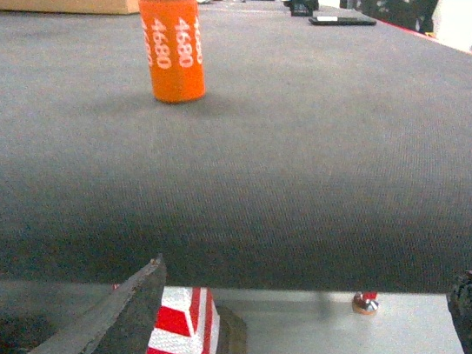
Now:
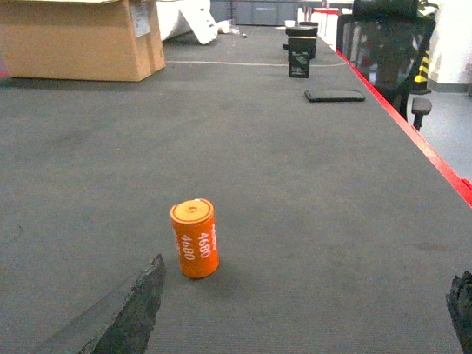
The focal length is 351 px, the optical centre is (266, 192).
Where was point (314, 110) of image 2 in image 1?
[320, 29]
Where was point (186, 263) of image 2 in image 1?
[159, 76]
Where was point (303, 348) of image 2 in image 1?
[324, 150]
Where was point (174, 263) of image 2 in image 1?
[146, 94]
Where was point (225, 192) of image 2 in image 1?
[217, 60]
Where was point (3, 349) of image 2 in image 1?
out of view
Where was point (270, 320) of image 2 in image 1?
[275, 129]
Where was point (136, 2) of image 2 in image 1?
out of view
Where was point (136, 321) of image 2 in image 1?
on the gripper
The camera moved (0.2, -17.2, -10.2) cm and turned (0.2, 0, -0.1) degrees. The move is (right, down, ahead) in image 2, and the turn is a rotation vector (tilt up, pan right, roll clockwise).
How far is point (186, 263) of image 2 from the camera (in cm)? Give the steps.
Same point in image 1: (159, 76)
Lens distortion: small
With the camera's turn undone = (159, 76) rotated by (-0.2, 0, 0.1) degrees = (159, 77)
Disparity in y = 77 - 263 = -186 px
Pixels from centre = 77 - 192 = -115 px
Depth = (focal length * move down - pixels from centre * move ahead) / disparity = (351 * (-17.2) - (-115) * (-10.2)) / (-186) = (-6037.2 - 1173) / (-186) = -7210.2 / (-186) = 38.8 cm
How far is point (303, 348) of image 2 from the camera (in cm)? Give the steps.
Same point in image 1: (324, 150)
Lens distortion: small
With the camera's turn undone = (324, 150) rotated by (-0.2, 0, 0.1) degrees = (324, 151)
Disparity in y = 151 - 348 = -197 px
Pixels from centre = 151 - 192 = -41 px
Depth = (focal length * move down - pixels from centre * move ahead) / disparity = (351 * (-17.2) - (-41) * (-10.2)) / (-197) = (-6037.2 - 418.2) / (-197) = -6455.4 / (-197) = 32.8 cm
